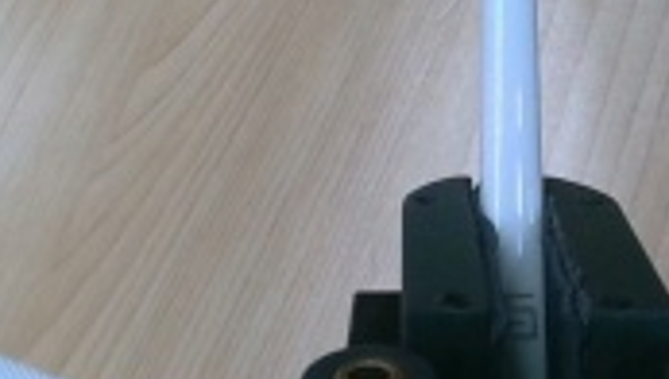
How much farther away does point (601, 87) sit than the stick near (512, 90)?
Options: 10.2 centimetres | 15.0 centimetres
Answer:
10.2 centimetres
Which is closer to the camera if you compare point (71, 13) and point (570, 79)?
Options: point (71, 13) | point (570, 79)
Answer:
point (570, 79)
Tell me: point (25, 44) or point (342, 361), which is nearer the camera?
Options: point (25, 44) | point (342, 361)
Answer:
point (342, 361)
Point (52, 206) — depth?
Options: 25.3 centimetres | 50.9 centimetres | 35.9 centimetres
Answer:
25.3 centimetres
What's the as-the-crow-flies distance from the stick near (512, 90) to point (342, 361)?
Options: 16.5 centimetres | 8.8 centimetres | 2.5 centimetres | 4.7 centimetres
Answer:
4.7 centimetres
